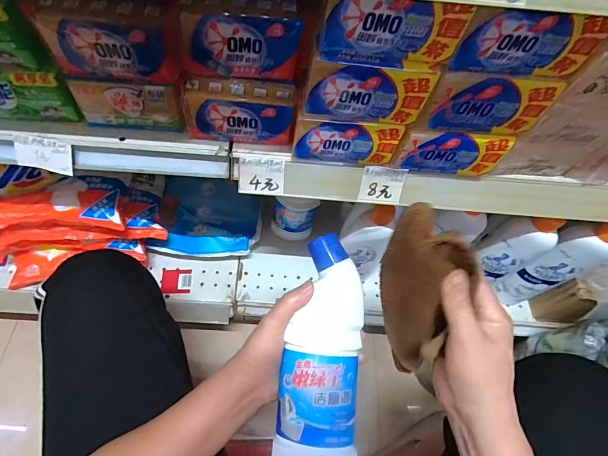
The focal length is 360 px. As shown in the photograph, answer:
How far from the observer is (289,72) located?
0.37 meters

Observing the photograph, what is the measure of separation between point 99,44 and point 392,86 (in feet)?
0.87

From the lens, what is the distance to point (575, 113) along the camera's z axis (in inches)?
13.95

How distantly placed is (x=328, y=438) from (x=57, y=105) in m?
0.44

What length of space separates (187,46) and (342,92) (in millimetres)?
150

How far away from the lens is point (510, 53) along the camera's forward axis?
1.010ft

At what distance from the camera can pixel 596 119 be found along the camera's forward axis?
363 mm

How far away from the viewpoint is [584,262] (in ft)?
1.82

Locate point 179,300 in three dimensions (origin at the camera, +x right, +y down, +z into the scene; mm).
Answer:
(-230, 132, 642)

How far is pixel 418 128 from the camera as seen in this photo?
366mm

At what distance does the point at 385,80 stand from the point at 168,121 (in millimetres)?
233

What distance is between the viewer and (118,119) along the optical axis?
384 mm

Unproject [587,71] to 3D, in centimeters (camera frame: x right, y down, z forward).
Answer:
(23.3, -13.0, 32.0)

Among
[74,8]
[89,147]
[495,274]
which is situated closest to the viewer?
[74,8]

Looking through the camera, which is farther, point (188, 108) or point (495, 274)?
point (495, 274)

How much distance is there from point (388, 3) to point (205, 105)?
0.19 metres

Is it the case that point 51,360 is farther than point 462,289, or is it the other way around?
point 51,360

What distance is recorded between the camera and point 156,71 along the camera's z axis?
33.7 cm

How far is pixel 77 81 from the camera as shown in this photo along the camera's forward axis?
34.2 centimetres

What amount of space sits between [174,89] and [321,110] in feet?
0.49

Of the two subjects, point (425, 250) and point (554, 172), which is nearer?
point (425, 250)

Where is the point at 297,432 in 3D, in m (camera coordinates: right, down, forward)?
(-0.007, 0.188, 0.332)

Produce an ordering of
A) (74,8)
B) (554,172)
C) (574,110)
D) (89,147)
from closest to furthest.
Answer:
(74,8) < (574,110) < (89,147) < (554,172)
